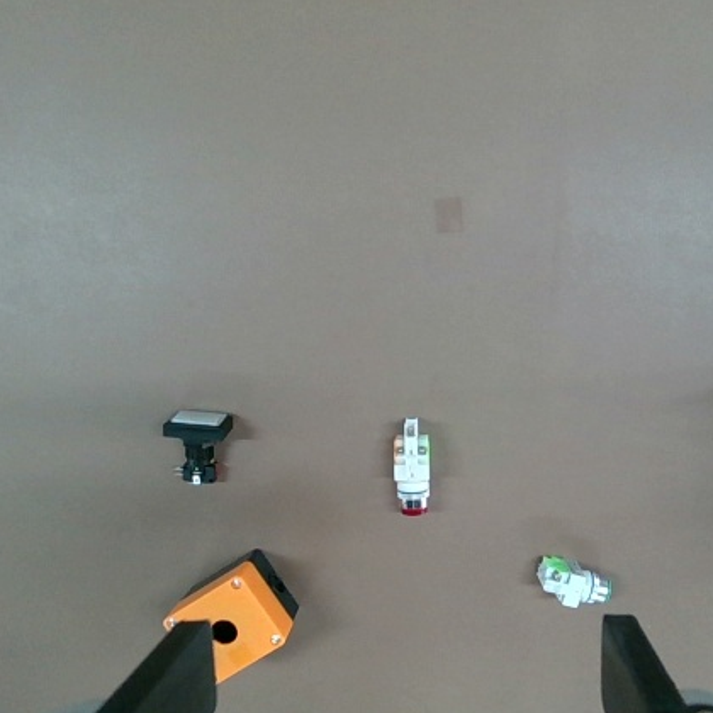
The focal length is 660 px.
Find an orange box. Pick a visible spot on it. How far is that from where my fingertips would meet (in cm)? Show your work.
Where the fingertips would meet: pixel (412, 633), depth: about 16.4 cm
Orange box: pixel (247, 601), depth: about 53.8 cm
Ahead = object depth - fingertip depth = 53.8 - 16.4 = 37.4 cm
Right of the fingertips: about -15.9 cm
Down from the fingertips: about 11.6 cm
Straight-line distance = sqrt(ahead^2 + right^2 + down^2) = sqrt(37.4^2 + (-15.9)^2 + 11.6^2) = 42.3 cm
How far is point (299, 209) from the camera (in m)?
0.561
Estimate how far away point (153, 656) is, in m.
0.132
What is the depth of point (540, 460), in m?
0.598
